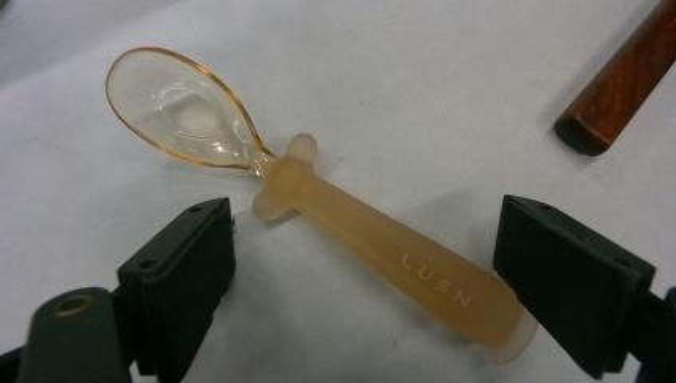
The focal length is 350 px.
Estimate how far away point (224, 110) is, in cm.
11.0
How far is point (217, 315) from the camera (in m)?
0.098
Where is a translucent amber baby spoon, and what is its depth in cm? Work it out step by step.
Pixel: (174, 104)
Endpoints: (116, 62), (528, 341)
Apparent span = sqrt((528 - 116)^2 + (341 - 62)^2) = 498 px
True span ≈ 14.8 cm
Depth = focal length * true span / apparent span = 350 * 14.8 / 498 = 10.4 cm
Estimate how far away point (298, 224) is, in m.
0.104
